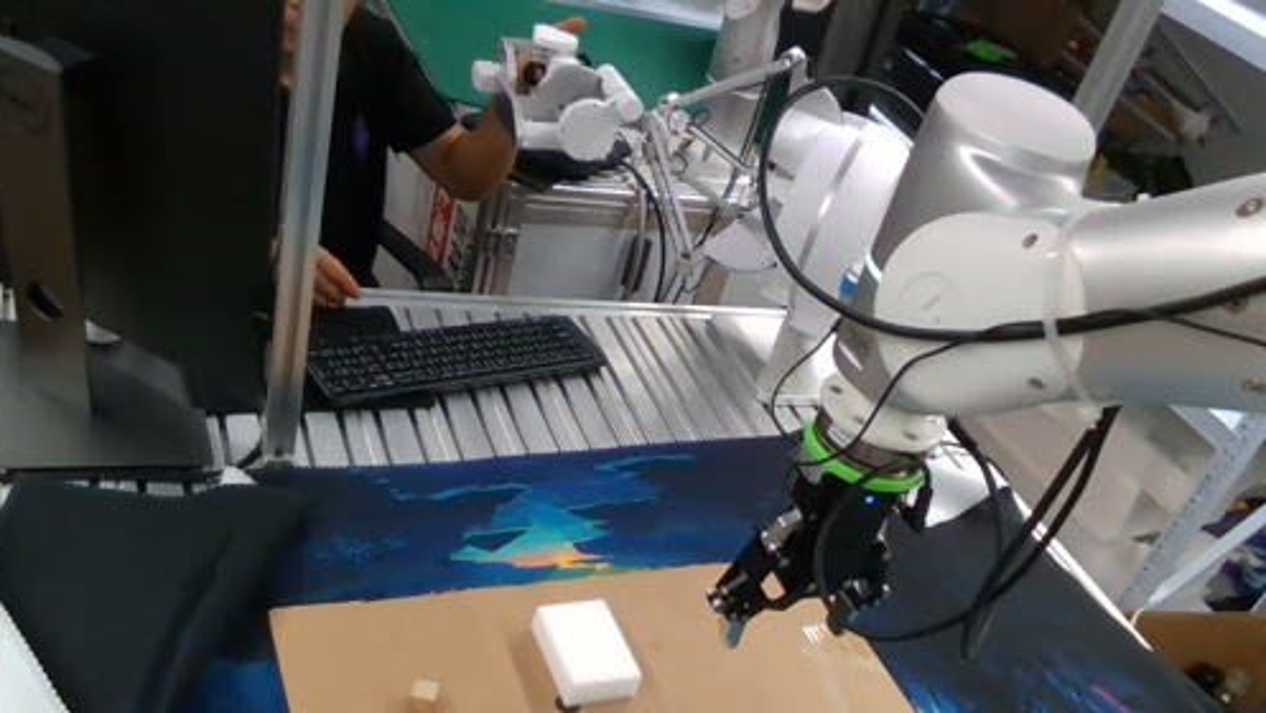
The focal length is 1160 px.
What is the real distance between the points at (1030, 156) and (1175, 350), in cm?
19.1
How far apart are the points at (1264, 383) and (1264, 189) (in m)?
0.075
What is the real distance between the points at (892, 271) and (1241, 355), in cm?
17.5
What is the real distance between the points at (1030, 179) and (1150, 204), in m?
0.127
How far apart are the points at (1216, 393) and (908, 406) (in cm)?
28.1
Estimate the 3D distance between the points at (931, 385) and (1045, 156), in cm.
15.5
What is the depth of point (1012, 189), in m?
0.613
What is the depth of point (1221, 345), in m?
0.451
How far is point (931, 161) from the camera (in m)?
0.672
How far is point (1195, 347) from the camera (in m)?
0.459
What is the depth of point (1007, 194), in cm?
61.5
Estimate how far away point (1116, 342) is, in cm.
48.5
